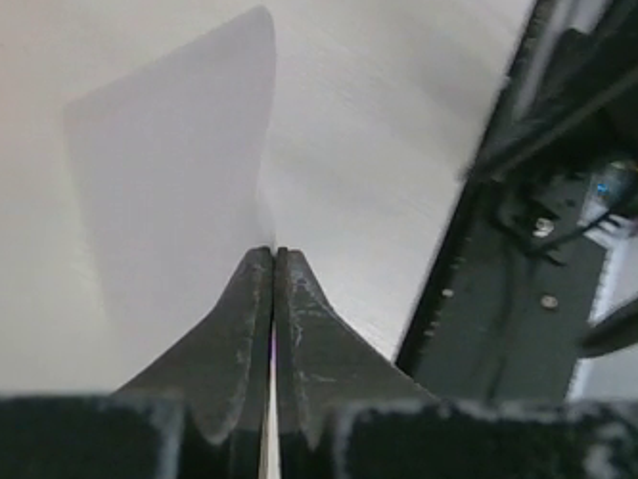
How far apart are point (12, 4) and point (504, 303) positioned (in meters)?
0.39

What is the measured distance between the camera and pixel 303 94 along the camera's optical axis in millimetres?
514

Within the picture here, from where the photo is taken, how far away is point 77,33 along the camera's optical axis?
1.492 feet

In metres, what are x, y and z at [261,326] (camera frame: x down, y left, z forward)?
(0.012, 0.008, 0.104)

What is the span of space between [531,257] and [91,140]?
325mm

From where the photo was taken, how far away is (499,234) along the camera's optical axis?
1.819 ft

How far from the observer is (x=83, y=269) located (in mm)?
430

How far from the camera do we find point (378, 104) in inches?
21.21

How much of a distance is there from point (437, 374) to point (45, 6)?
1.144 feet

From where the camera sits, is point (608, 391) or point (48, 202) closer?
point (48, 202)

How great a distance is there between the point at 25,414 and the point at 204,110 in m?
0.46

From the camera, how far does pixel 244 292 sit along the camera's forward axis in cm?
11.9

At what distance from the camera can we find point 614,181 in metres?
0.60

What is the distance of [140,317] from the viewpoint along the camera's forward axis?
0.44 m

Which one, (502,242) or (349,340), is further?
(502,242)

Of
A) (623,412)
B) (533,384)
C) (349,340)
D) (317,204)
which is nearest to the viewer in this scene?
(623,412)

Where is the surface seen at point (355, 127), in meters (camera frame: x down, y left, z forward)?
(-0.080, -0.025, 0.527)

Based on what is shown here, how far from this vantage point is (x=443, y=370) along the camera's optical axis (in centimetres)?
51.5

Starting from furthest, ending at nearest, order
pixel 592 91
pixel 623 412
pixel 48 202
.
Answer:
pixel 48 202
pixel 592 91
pixel 623 412

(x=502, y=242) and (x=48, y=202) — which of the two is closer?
(x=48, y=202)

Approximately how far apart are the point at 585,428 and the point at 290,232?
45.6 centimetres

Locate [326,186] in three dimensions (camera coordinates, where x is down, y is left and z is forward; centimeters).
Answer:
(-3.6, -0.5, 50.8)

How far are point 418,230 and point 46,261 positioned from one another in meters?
0.25
